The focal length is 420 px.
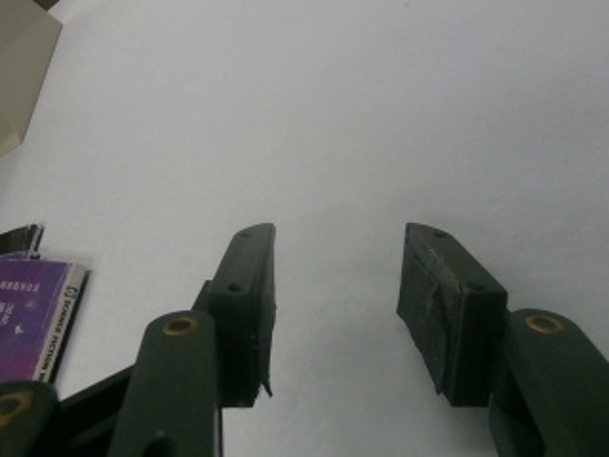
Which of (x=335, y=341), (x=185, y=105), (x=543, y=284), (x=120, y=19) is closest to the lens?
(x=543, y=284)

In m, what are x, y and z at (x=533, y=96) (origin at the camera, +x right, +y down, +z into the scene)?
(0.067, -0.039, 0.120)

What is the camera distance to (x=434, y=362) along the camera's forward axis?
8.0 cm

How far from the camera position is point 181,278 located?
16.9 centimetres

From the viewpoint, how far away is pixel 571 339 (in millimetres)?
63

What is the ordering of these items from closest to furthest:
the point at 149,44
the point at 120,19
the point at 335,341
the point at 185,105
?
the point at 335,341
the point at 185,105
the point at 149,44
the point at 120,19

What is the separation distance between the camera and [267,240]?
93mm

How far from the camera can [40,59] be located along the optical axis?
34.3cm

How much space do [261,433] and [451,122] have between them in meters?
0.113

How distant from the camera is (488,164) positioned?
0.120 m

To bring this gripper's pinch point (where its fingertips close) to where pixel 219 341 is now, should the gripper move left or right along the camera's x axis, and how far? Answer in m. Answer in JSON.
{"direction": "left", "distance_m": 0.023}

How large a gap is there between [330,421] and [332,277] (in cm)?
4.3

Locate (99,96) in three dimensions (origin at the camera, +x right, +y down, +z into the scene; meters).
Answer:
(-0.136, -0.088, 0.274)

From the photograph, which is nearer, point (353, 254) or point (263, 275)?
point (263, 275)

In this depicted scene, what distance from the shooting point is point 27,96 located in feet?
1.055

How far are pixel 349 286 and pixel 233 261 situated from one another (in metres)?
0.054

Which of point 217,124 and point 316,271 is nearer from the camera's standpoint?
point 316,271

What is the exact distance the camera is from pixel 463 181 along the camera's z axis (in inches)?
4.81

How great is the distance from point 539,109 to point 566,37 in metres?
0.025

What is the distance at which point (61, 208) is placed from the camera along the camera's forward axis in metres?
0.244

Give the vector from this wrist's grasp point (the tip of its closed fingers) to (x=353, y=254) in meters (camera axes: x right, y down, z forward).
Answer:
(0.007, 0.001, 0.020)

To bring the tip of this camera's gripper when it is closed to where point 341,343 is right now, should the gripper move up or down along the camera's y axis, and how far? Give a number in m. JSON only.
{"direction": "down", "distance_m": 0.028}

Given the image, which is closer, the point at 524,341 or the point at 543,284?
the point at 524,341

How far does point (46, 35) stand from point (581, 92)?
0.410 meters

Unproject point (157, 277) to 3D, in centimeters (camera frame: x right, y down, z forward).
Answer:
(-6.3, 2.1, 17.7)

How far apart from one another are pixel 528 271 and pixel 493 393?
0.148 ft

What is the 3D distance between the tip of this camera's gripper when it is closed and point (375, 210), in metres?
0.029
